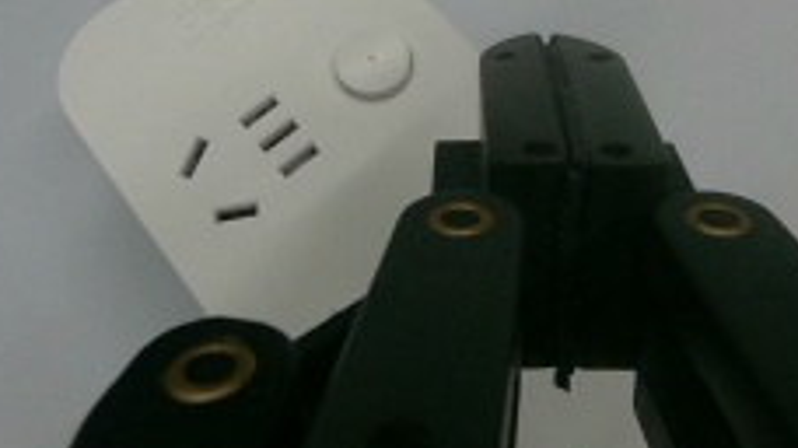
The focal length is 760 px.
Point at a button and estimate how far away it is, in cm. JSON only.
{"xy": [372, 57], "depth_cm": 14.2}
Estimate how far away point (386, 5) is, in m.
0.15
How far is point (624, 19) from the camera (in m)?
0.18
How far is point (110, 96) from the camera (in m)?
0.14
